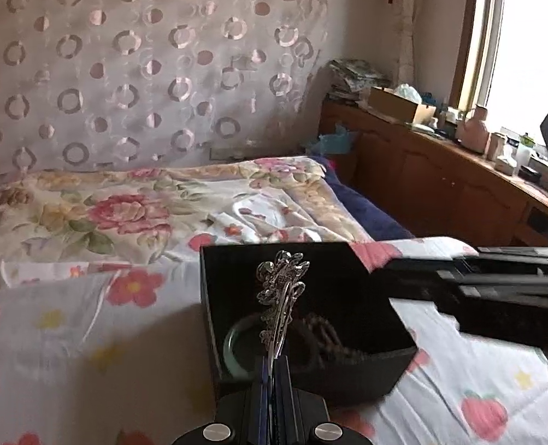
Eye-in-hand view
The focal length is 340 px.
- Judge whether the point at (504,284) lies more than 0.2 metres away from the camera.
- nope
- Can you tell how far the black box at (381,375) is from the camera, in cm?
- It's roughly 19.0 centimetres from the lens.
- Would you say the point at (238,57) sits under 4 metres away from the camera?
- yep
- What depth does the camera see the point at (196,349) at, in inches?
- 9.3 inches, roughly.
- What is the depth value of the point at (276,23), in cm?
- 180.2 centimetres from the camera.
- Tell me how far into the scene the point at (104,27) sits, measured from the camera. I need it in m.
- Maybe 1.439 metres.
